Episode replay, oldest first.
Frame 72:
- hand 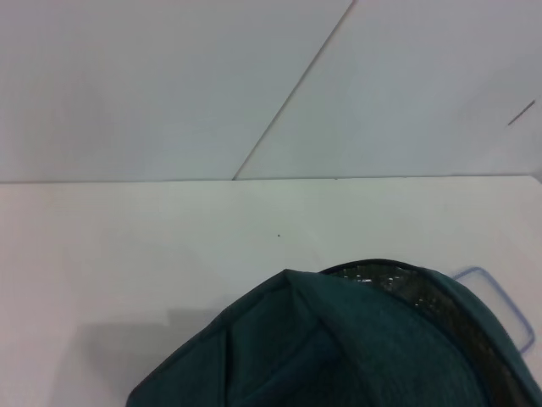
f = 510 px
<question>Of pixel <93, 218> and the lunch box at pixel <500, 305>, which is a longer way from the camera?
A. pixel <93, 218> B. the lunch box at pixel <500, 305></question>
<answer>B.</answer>
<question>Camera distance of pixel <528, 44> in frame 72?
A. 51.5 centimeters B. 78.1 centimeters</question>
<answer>A.</answer>
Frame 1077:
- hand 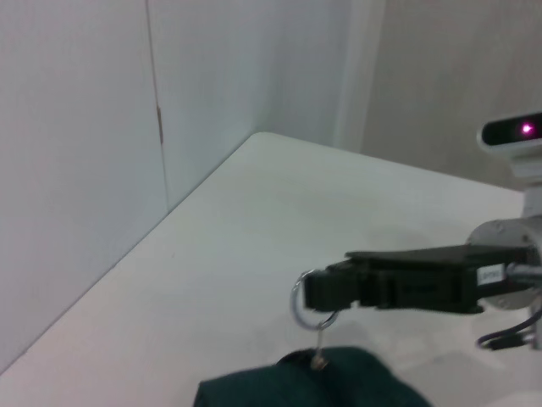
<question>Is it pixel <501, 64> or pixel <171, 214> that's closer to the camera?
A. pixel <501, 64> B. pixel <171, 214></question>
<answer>B.</answer>
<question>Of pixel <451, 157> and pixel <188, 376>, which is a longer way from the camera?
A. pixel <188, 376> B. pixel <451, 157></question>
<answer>B.</answer>
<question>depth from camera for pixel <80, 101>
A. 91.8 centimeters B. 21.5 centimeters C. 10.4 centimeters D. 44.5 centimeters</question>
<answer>D.</answer>
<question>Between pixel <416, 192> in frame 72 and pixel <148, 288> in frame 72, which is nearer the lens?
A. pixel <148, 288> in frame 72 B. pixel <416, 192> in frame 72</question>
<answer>A.</answer>
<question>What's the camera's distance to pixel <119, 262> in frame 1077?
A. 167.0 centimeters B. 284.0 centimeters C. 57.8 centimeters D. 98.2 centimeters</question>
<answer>C.</answer>
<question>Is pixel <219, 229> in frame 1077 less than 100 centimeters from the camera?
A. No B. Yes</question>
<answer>B.</answer>
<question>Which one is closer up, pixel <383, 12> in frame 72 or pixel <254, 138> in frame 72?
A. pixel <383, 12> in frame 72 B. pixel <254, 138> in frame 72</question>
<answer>A.</answer>
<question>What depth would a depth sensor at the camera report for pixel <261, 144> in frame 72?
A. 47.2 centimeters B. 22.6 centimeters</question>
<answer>A.</answer>
